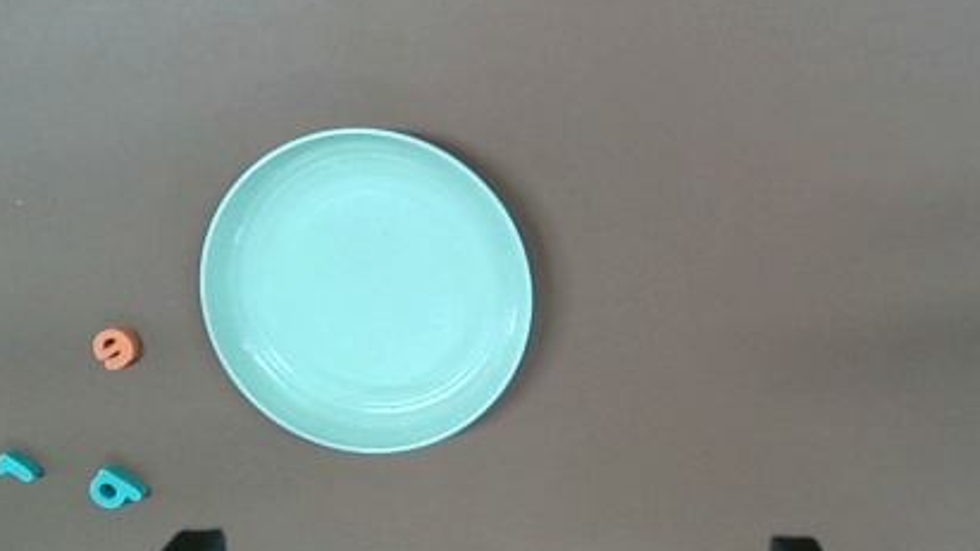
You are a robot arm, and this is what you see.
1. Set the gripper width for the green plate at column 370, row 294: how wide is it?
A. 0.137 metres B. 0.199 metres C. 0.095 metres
B.
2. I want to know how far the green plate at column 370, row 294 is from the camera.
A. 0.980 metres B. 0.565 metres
B.
